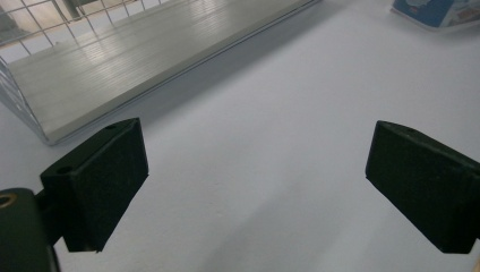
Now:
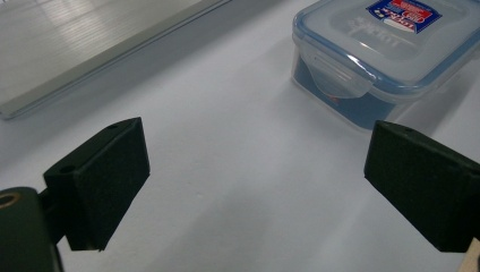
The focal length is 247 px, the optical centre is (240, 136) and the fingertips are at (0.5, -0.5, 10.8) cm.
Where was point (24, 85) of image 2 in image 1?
[68, 116]
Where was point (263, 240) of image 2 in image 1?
[278, 256]
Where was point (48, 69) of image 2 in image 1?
[88, 102]
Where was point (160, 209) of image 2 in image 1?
[184, 226]
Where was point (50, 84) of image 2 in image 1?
[90, 115]
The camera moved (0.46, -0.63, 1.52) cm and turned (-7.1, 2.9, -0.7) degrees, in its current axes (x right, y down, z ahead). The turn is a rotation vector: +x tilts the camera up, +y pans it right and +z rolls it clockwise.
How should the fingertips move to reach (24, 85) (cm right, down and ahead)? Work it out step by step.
Same point in image 1: (68, 116)
Lens distortion: small
Without the rotation = (68, 116) rotated by (7.1, -2.9, 0.7) degrees = (46, 81)
Disparity in x = 46 - 24 = 22 px
Pixels from centre = 46 - 240 = -194 px
Depth = (focal length * move right - pixels from centre * move ahead) / disparity = (247 * 0.46 - (-194) * 1.52) / 22 = (113.62 - (-294.88)) / 22 = 408.5 / 22 = 18.6 cm
Right of the camera ≈ -16.5 cm
Down from the camera ≈ -3.9 cm
Offset = (right, down, depth) - fingertips = (-16.5, -3.9, 18.6) - (0.5, -0.5, 10.8) = (-17.0, -3.4, 7.8) cm
Would the fingertips close on that exact spot? no
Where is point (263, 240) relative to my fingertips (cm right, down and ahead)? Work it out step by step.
Same point in image 1: (278, 256)
Lens distortion: small
Without the rotation = (278, 256) rotated by (7.1, -2.9, 0.7) degrees = (263, 220)
Disparity in y = 220 - 240 = -20 px
Pixels from centre = 220 - 136 = 84 px
Depth = (focal length * move down - pixels from centre * move ahead) / disparity = (247 * (-0.63) - 84 * 1.52) / (-20) = (-155.61 - 127.68) / (-20) = -283.29 / (-20) = 14.2 cm
Right of the camera = (x - centre x) * depth / focal length = (263 - 240) * 14.2 / 247 = 1.3 cm
Down from the camera = (y - centre y) * depth / focal length = (240 - 136) * 14.2 / 247 = 6.0 cm
Offset = (right, down, depth) - fingertips = (1.3, 6.0, 14.2) - (0.5, -0.5, 10.8) = (0.8, 6.5, 3.4) cm
Would the fingertips close on that exact spot? no
